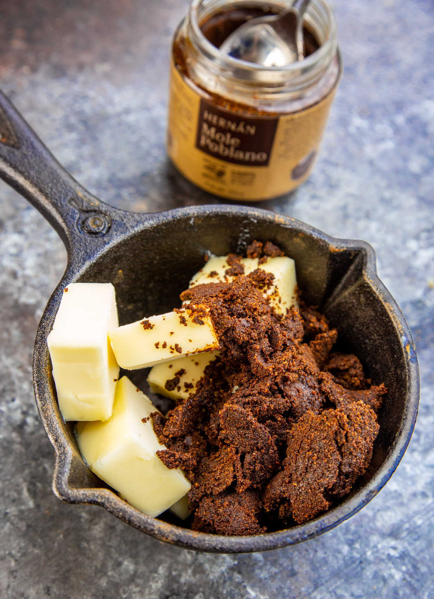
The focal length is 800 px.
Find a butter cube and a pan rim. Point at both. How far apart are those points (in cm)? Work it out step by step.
Butter cube: at (132, 453), depth ≈ 25.3 cm
Pan rim: at (177, 531), depth ≈ 23.8 cm
Difference in the image plane ≈ 2.5 cm
Depth difference = 25.3 - 23.8 = 1.5 cm
Straight-line distance = √(difference in the image plane² + depth difference²) = √(2.5² + 1.5²) = 2.9 cm
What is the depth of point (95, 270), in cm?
28.0
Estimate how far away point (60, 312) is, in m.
0.26
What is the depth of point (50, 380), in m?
0.26
